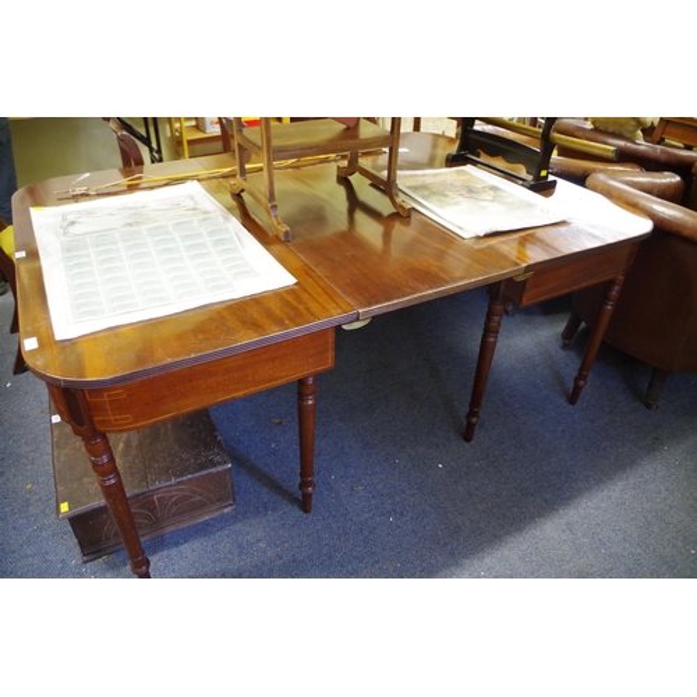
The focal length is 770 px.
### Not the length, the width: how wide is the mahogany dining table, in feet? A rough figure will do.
3 ft

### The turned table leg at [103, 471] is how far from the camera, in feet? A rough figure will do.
6 ft

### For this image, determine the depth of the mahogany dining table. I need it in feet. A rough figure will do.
6 ft

